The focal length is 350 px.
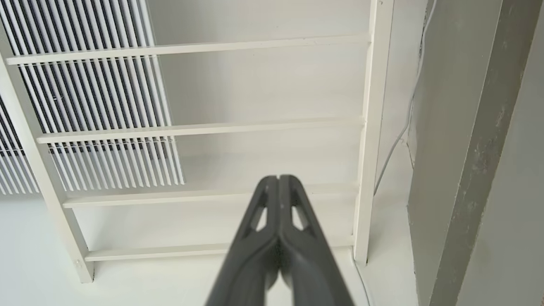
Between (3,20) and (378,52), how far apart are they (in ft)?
2.715

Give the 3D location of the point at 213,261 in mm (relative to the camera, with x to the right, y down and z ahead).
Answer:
(-178, 333, 1060)

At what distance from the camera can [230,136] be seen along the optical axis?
109.6 cm

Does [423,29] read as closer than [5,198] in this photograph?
Yes

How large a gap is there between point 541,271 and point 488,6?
1.615 ft

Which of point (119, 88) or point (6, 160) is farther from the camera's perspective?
point (6, 160)

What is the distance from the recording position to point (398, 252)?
1051 mm

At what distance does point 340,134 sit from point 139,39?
0.629 metres

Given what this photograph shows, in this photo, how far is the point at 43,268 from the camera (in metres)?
1.063

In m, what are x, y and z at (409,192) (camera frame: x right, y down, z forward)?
(0.439, 0.126, 1.096)

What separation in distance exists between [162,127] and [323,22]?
20.15 inches

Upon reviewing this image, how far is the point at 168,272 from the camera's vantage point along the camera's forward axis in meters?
1.052

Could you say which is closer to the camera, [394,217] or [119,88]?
[119,88]

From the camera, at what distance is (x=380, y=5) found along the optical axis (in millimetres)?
711

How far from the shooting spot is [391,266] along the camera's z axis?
3.414 feet

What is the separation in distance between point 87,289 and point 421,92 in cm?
113.3

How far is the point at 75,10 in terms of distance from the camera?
0.745 meters

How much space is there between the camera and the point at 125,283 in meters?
1.043

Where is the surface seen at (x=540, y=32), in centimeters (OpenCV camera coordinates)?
(46.9, -20.9, 59.3)

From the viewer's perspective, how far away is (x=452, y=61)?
2.509ft

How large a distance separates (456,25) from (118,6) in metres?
0.733
